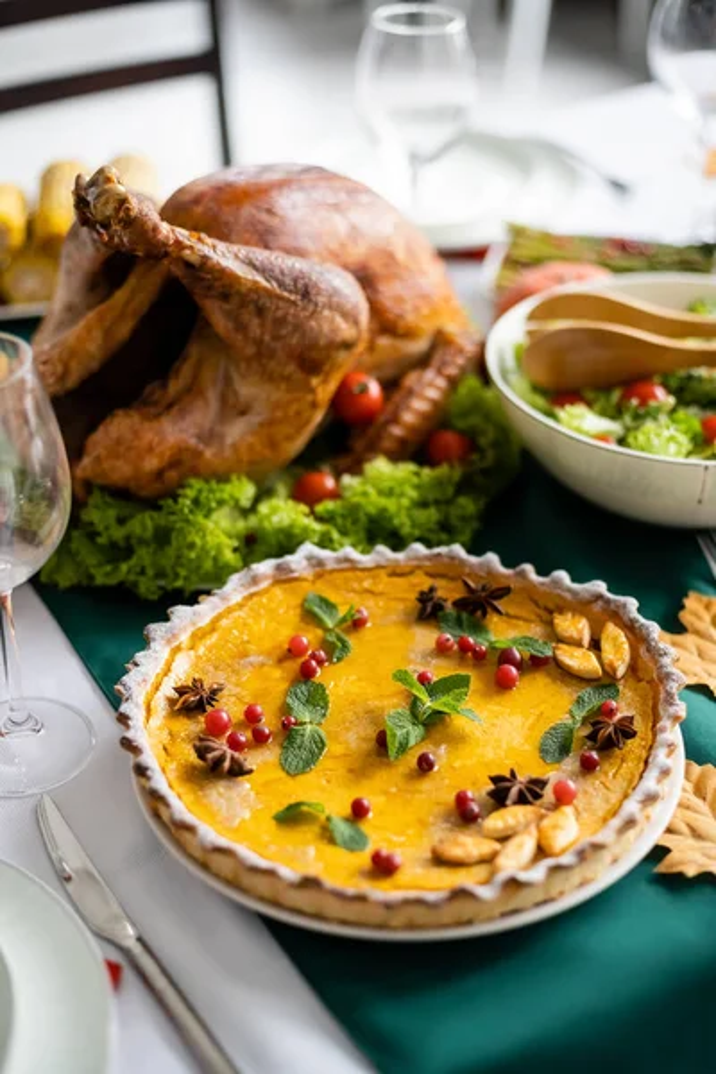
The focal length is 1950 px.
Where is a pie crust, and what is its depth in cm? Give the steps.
Location: (385, 899)
Edge pixels: (122, 743), (670, 759)
Size in the image = sqrt((670 - 122)^2 + (759 - 743)^2) = 548 px
Physical size ≈ 25.2 cm
Depth = focal length * physical size / size in the image = 1950 * 25.2 / 548 = 89.7 cm
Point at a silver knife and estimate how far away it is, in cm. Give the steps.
Location: (124, 935)
Edge pixels: (38, 806), (221, 1071)
Size in the image = sqrt((221 - 38)^2 + (1071 - 806)^2) = 322 px
Physical size ≈ 15.0 cm
Depth = focal length * physical size / size in the image = 1950 * 15.0 / 322 = 90.8 cm
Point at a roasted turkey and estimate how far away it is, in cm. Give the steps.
Location: (238, 323)
Edge pixels: (38, 355), (453, 294)
Size in the image = sqrt((453 - 38)^2 + (355 - 294)^2) = 419 px
Physical size ≈ 25.5 cm
Depth = focal length * physical size / size in the image = 1950 * 25.5 / 419 = 118.7 cm
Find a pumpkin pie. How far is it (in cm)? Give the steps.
Location: (403, 734)
Edge pixels: (119, 718), (672, 734)
Size in the image = sqrt((672 - 119)^2 + (734 - 718)^2) = 553 px
Physical size ≈ 27.5 cm
Depth = focal length * physical size / size in the image = 1950 * 27.5 / 553 = 97.0 cm
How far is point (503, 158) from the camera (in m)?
1.62
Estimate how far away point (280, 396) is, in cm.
117.2
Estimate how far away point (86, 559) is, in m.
1.16
